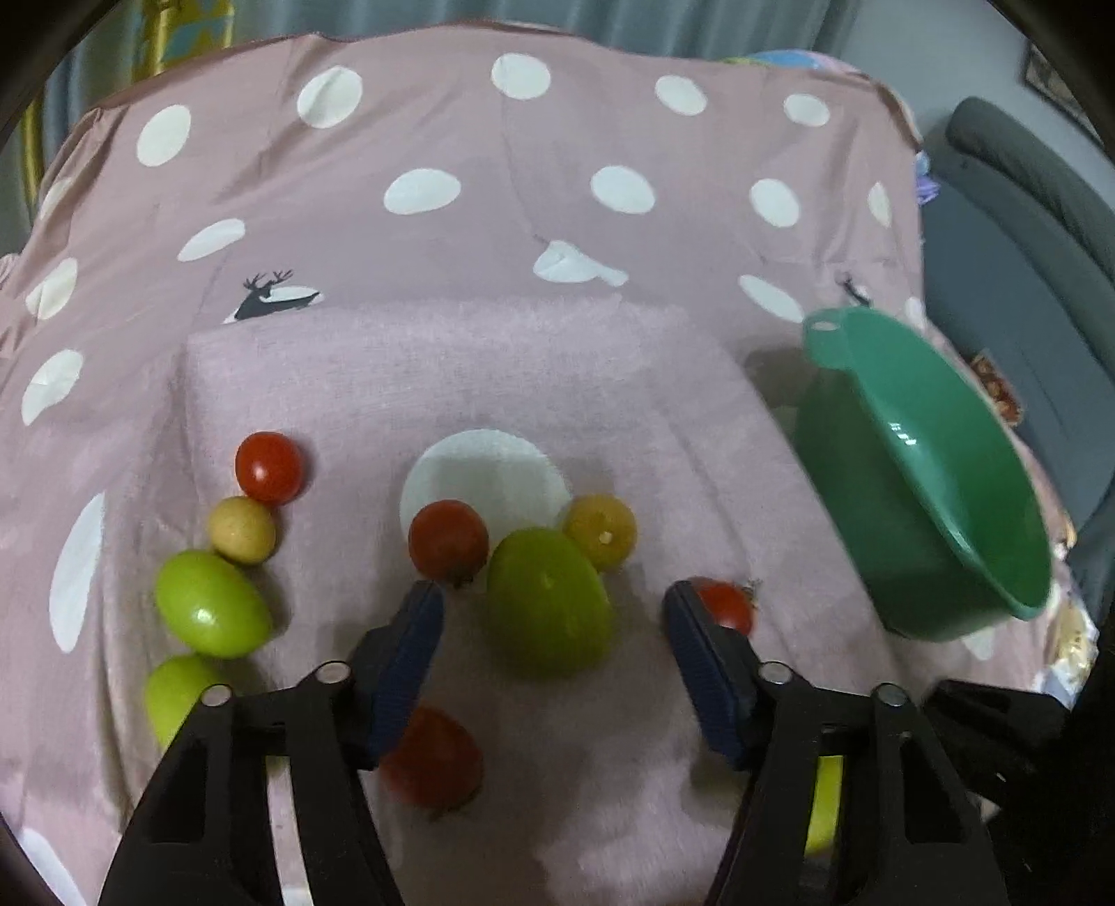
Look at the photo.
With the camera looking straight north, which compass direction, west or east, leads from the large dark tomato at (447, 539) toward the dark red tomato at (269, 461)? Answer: west
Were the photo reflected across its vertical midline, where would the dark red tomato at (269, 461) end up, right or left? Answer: right
